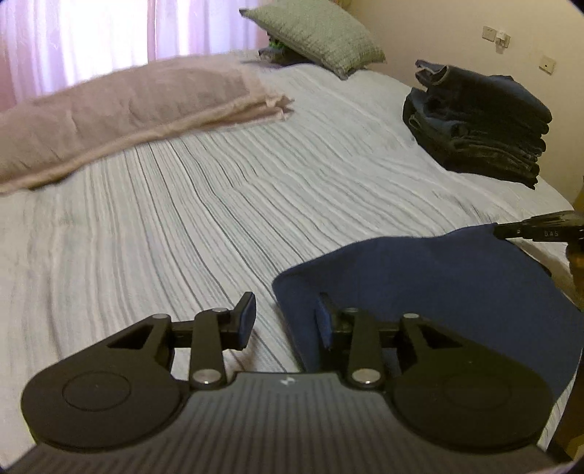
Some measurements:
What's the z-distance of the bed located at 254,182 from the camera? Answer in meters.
0.328
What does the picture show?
A dark garment is being handled on a bed by a robot gripper, with folded dark clothes stacked nearby.
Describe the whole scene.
A bed with a pale sheet fills most of the view, with a pillow and a cushion towards its far side and a stack of folded dark clothes near the wall. A dark garment lies spread out in the foreground, with a robot gripper holding its edge at the right. The black jaws of another gripper show at the bottom of the picture.
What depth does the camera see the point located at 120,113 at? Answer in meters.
0.320
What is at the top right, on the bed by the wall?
A stack of folded dark clothes
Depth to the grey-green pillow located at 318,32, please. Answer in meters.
0.602
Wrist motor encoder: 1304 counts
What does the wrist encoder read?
1304 counts
